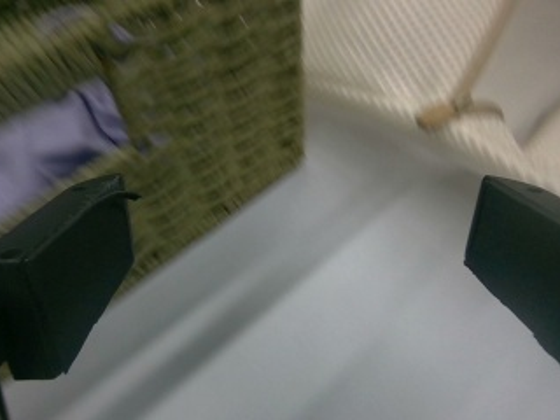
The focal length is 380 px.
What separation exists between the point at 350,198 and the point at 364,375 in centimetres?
10.0

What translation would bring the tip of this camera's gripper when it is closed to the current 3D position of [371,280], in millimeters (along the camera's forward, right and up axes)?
(83, 43, -40)

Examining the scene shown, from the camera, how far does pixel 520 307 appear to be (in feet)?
0.258

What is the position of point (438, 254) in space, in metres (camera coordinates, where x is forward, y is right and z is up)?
(0.199, 0.083, -0.023)

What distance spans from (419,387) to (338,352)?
0.035 meters

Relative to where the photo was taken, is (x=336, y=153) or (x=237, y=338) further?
(x=336, y=153)

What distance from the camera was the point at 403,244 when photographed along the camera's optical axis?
204 mm

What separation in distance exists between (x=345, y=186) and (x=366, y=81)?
0.065 metres

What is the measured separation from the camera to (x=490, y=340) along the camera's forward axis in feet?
0.557

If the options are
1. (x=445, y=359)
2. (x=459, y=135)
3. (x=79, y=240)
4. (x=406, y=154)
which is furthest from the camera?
(x=406, y=154)

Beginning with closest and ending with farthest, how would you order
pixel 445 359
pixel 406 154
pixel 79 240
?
1. pixel 79 240
2. pixel 445 359
3. pixel 406 154

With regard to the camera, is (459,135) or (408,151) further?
(408,151)

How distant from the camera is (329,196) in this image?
227 mm

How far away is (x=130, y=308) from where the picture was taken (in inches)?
7.31

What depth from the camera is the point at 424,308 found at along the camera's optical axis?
18.1 cm

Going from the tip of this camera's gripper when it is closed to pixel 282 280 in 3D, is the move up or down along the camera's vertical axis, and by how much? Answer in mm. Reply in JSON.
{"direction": "down", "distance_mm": 41}

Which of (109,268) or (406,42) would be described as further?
(406,42)

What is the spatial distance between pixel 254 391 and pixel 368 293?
7.0 cm

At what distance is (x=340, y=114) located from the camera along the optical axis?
0.278m

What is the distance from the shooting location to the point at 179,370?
6.56 inches

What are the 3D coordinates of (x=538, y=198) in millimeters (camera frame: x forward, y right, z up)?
(77, 52, 2)

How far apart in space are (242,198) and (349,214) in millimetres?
61

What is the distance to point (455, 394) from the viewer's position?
0.156 meters

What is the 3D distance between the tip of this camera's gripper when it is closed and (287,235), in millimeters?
105

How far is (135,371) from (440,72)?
0.719 feet

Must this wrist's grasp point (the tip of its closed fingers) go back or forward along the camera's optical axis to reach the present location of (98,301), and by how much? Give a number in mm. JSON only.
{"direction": "back", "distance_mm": 32}

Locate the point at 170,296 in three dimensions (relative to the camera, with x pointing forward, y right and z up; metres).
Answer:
(0.190, -0.055, -0.043)
